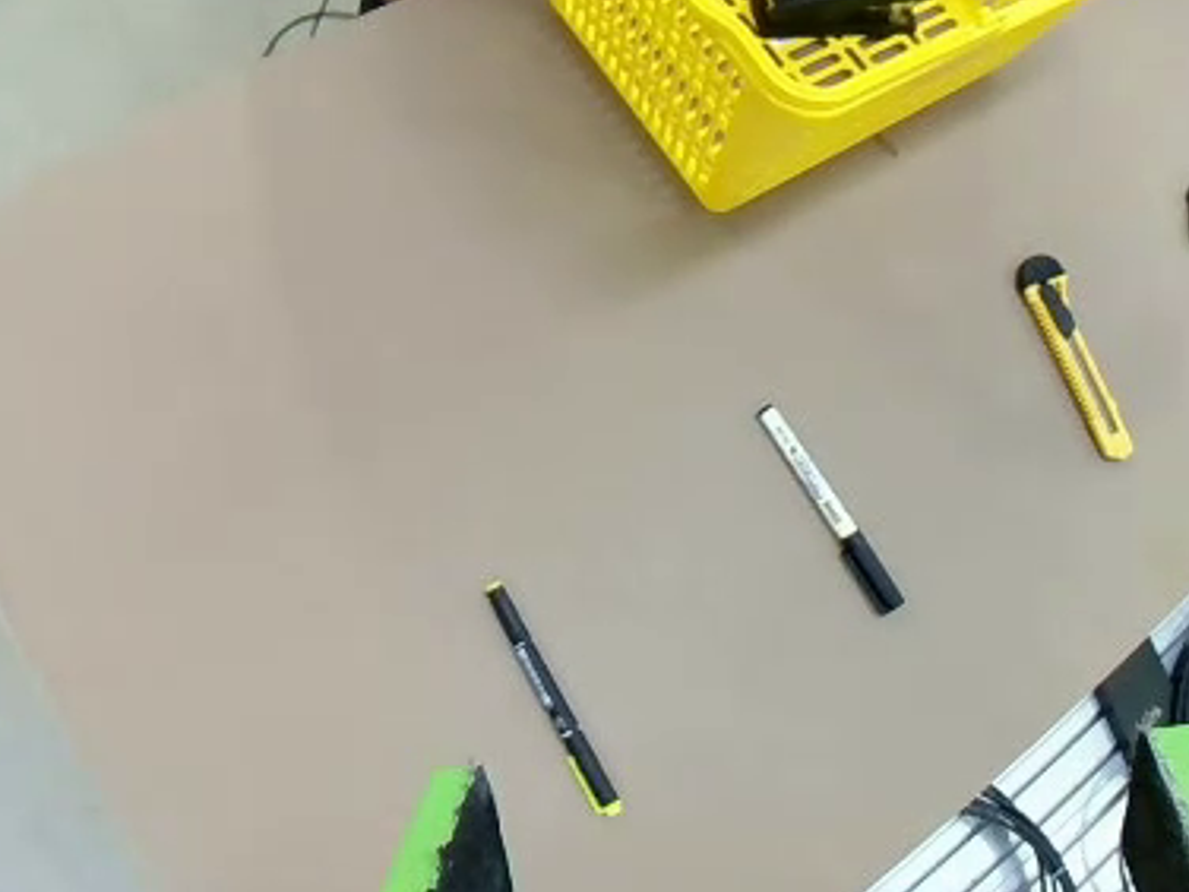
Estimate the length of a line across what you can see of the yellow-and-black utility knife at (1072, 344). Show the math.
Actual size ~ 14.5 cm
Opposite edges: (1029, 257), (1128, 455)
Size in pixels = sqrt((1128 - 1029)**2 + (455 - 257)**2) = 221 px
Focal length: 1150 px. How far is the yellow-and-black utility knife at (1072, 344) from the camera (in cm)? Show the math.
Depth = focal length * actual size / size in pixels = 1150 * 14.5 / 221 = 75.5 cm
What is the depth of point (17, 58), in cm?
149.2
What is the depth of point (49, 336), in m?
0.553
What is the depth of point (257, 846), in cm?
51.1
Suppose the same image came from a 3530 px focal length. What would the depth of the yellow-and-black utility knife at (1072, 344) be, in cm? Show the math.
Depth = focal length * actual size / size in pixels = 3530 * 14.5 / 221 = 231.6 cm
